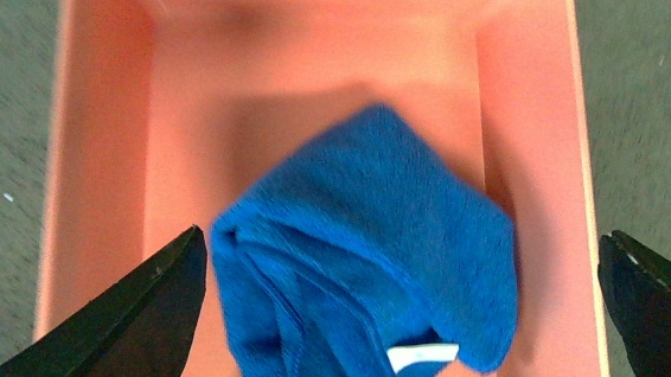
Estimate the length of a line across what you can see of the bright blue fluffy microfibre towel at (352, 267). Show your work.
True span ≈ 16.6 cm
Endpoints: (221, 294), (512, 236)
Apparent span = sqrt((512 - 221)^2 + (294 - 236)^2) = 297 px
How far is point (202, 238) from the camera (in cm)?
9.9
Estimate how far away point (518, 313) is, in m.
0.284
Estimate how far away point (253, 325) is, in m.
0.233
